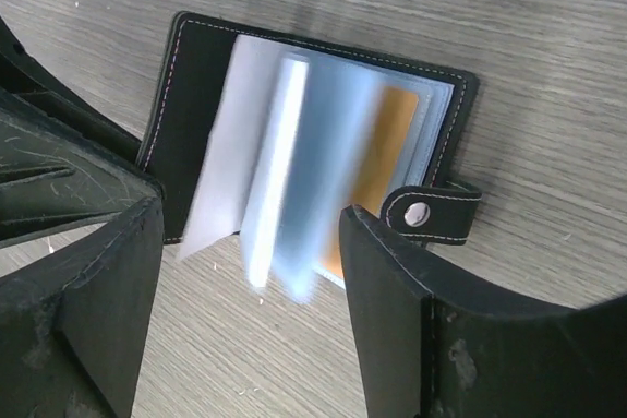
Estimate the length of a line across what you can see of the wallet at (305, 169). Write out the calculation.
Actual size ≈ 12.7 cm
Edge pixels: (145, 135), (477, 206)
Size in the image = √((477 - 145)² + (206 - 135)²) = 340 px
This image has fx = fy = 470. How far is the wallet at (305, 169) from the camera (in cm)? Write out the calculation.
Distance = focal length · actual size / size in the image = 470 · 12.7 / 340 = 17.6 cm
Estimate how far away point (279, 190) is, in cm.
18.3
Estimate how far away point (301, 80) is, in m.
0.173
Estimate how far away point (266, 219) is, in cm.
18.4
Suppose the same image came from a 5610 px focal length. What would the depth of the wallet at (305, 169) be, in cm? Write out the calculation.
Distance = focal length · actual size / size in the image = 5610 · 12.7 / 340 = 209.6 cm
